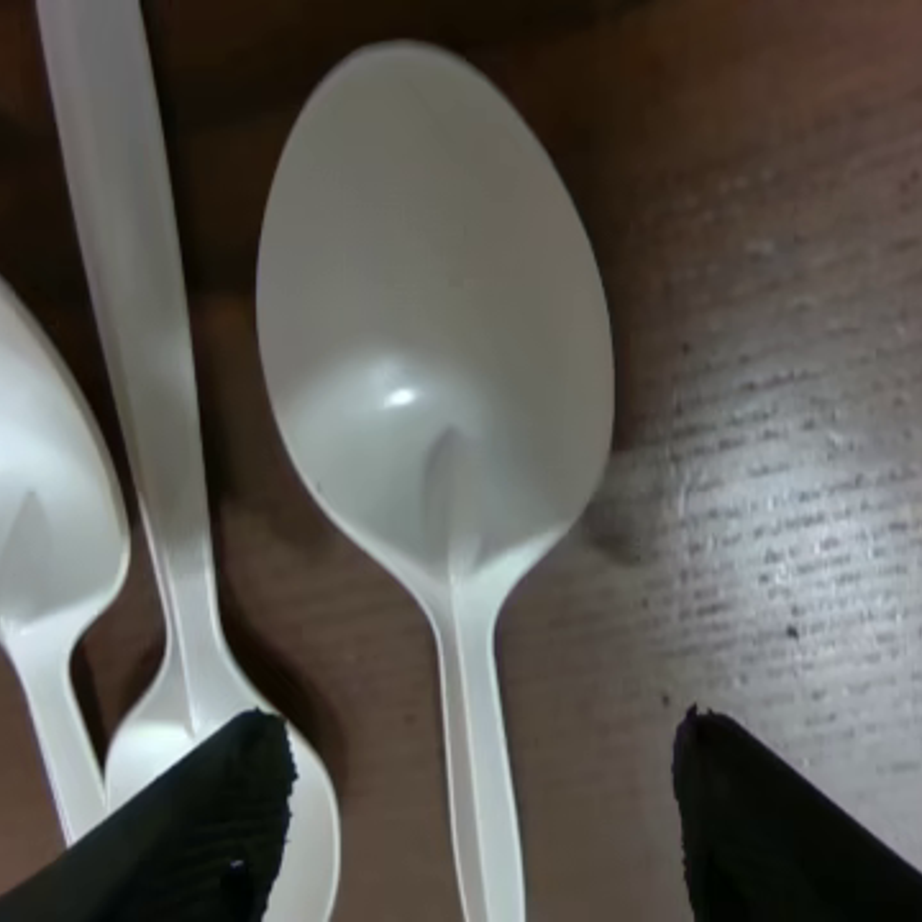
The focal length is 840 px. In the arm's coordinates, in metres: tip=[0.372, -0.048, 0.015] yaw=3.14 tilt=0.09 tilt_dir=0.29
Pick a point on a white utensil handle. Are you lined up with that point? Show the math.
White utensil handle: pixel (475, 728)
Going straight down, the gripper lands at: (475, 651)
Gap right in the picture ≈ -0.001 m
Gap up in the picture ≈ -0.018 m
Picture right, in the arm's axes = (cos(yaw), sin(yaw)) = (cos(3.14), sin(3.14)) = (-1.000, 0.002)
Picture up, in the arm's axes = (-sin(yaw), cos(yaw)) = (-0.002, -1.000)
Move = gap right × picture right + gap up × picture up = -0.001 × (-1.000, 0.002) + (-0.018) × (-0.002, -1.000) = (0.001, 0.018) m
Target = tip + move = (0.372, -0.048) + (0.001, 0.018) = (0.373, -0.030) m
Distance to move = √(0.001² + 0.018²) = 0.018 m
Lined up (within 0.02 m)? 0.018 < 0.02, so yes
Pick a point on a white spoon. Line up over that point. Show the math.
White spoon: pixel (428, 285)
Going straight down, the gripper lands at: (475, 651)
Gap right in the picture ≈ -0.006 m
Gap up in the picture ≈ 0.050 m
Picture right, in the arm's axes = (cos(yaw), sin(yaw)) = (cos(3.14), sin(3.14)) = (-1.000, 0.002)
Picture up, in the arm's axes = (-sin(yaw), cos(yaw)) = (-0.002, -1.000)
Move = gap right × picture right + gap up × picture up = -0.006 × (-1.000, 0.002) + 0.050 × (-0.002, -1.000) = (0.006, -0.050) m
Target = tip + move = (0.372, -0.048) + (0.006, -0.050) = (0.378, -0.098) m
Distance to move = √(0.006² + (-0.050)²) = 0.050 m
Lined up already (within 0.02 m)? 0.050 ≥ 0.02, so no
